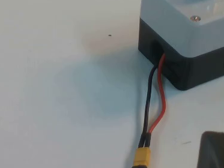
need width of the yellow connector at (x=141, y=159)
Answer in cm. 1.0 centimetres
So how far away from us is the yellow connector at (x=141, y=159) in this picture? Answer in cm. 24.7 centimetres
